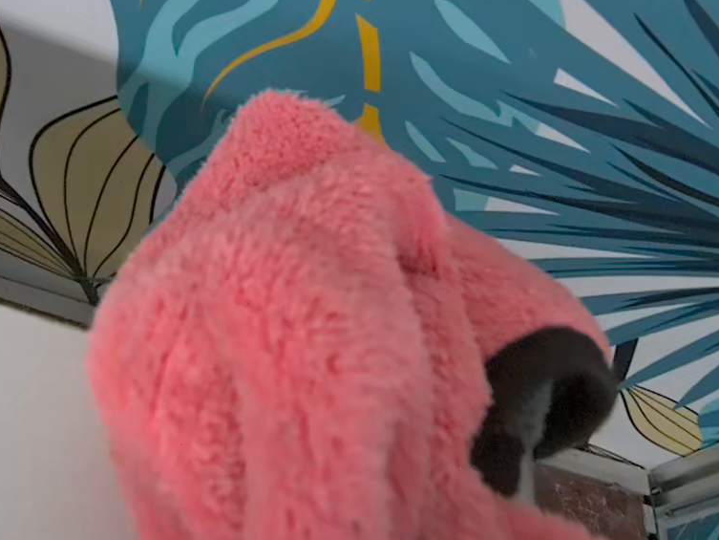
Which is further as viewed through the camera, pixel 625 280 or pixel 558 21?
pixel 625 280

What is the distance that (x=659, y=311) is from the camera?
439mm

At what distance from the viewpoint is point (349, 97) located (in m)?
0.321

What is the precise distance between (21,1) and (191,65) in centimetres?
8.4

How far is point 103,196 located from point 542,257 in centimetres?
27.9

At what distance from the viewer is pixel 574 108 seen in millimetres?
315

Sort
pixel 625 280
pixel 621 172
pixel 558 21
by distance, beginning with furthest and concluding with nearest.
pixel 625 280
pixel 621 172
pixel 558 21

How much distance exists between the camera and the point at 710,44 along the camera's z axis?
0.282 meters

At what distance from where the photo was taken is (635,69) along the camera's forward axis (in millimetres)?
295

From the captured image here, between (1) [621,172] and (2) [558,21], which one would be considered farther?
(1) [621,172]

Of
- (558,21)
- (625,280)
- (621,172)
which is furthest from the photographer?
(625,280)

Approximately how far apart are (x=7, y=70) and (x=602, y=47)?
0.981 ft

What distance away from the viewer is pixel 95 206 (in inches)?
16.10

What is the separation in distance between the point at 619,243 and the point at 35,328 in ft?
1.134

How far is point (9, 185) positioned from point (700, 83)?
0.397m

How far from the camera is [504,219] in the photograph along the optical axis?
38.4cm

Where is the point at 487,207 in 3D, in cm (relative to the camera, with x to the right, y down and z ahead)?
(7.3, -3.5, 37.8)

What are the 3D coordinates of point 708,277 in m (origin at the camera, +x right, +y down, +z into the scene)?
(0.211, 0.002, 0.407)

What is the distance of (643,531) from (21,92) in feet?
1.863

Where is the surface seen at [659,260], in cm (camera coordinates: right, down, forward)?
(17.9, -0.7, 39.9)

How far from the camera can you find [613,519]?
0.572 meters

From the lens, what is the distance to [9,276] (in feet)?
1.587
